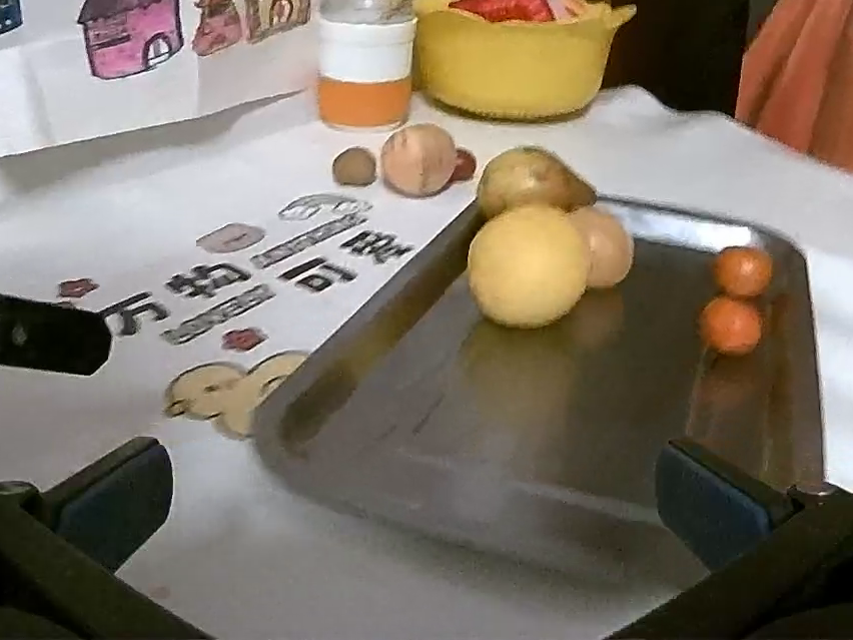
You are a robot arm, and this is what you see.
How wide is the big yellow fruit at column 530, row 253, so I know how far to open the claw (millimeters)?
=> 57
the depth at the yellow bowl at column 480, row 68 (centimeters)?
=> 61.6
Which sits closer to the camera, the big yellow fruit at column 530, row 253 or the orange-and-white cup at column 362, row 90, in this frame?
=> big yellow fruit
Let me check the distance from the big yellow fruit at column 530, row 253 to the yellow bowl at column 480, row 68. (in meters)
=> 0.322
